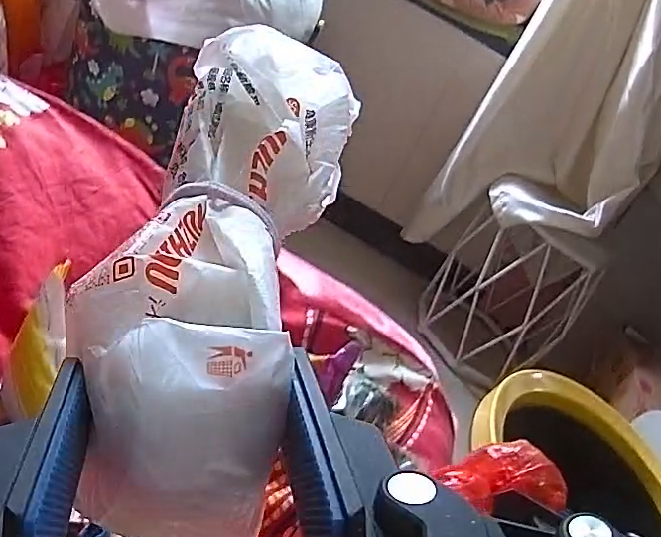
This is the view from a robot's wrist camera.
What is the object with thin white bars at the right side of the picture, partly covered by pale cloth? It is a white wire-frame stand or table with a geometric frame.
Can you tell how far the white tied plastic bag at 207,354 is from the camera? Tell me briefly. Estimated at 0.11 meters.
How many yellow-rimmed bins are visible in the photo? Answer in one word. One
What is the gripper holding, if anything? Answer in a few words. A tied white plastic bag
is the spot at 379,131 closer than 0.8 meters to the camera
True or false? False.
